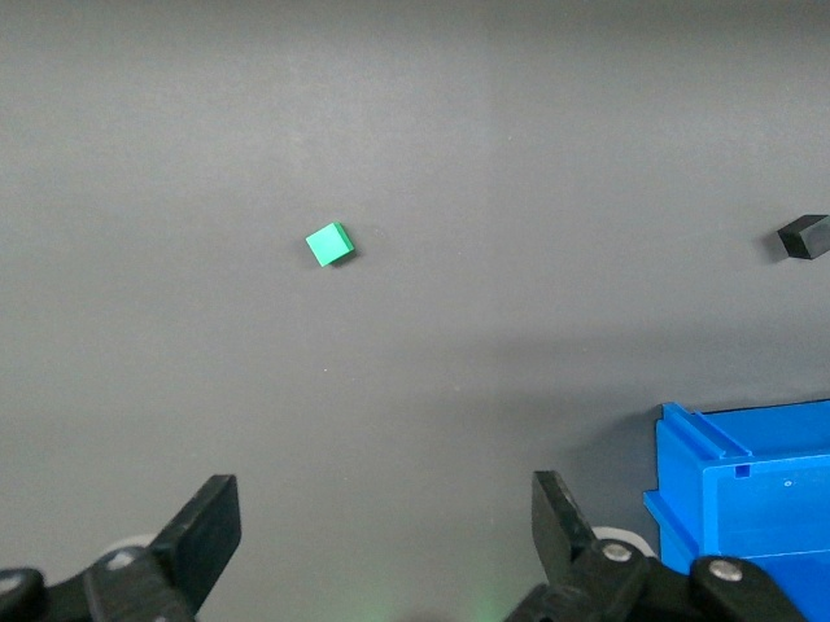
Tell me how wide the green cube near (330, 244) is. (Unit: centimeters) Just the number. 4.5
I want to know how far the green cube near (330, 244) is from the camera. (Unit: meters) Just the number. 0.550
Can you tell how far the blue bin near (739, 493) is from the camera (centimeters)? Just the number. 62.0
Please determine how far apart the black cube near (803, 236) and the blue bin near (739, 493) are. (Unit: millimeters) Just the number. 318
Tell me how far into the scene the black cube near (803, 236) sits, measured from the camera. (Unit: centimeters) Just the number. 53.0
